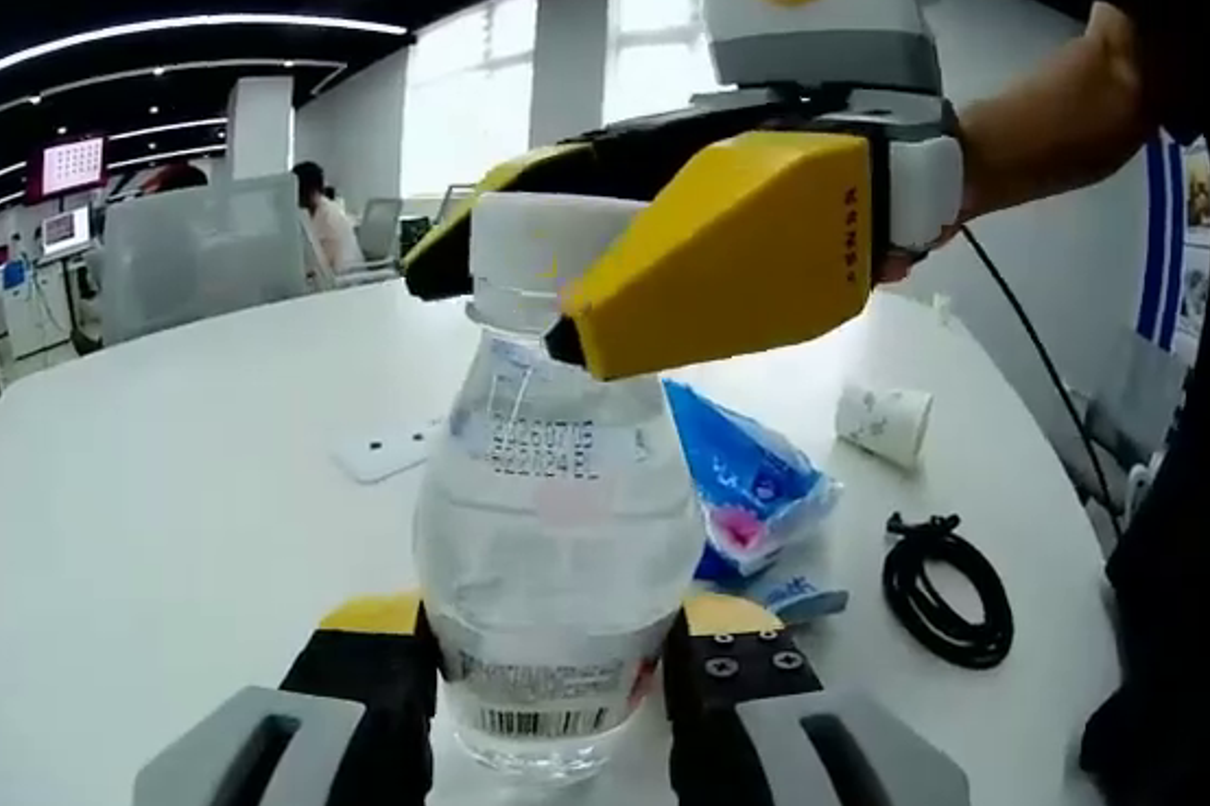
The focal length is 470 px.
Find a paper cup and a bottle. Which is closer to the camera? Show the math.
Paper cup: pixel (876, 418), depth ≈ 33.0 cm
Bottle: pixel (560, 520), depth ≈ 6.9 cm
Depths: 6.9 < 33.0
Closer to the camera: bottle
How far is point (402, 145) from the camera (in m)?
4.125
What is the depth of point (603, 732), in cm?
9.1
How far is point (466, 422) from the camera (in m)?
0.073
